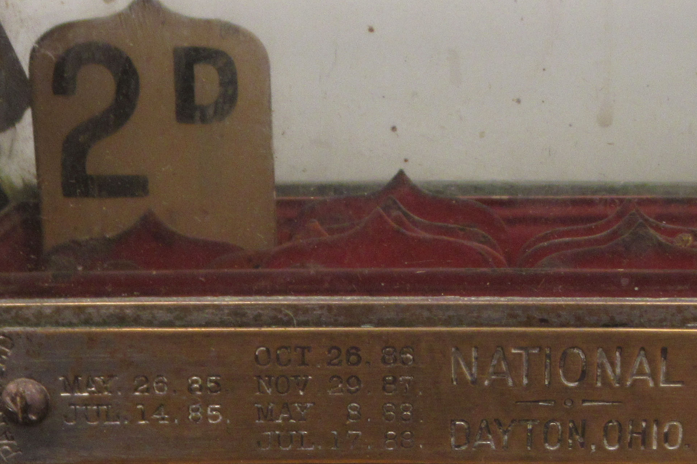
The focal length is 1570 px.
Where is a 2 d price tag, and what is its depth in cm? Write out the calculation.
Pixel: (153, 127)
Opposite edges: (31, 75), (272, 178)
Apparent span = sqrt((272 - 31)**2 + (178 - 75)**2) = 262 px
Real span ~ 4.7 cm
Distance = focal length * real span / apparent span = 1570 * 4.7 / 262 = 28.2 cm
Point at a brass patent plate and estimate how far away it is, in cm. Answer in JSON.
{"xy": [562, 401], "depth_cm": 28.2}
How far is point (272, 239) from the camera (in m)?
0.28
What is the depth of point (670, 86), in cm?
29.0
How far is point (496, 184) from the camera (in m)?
0.30
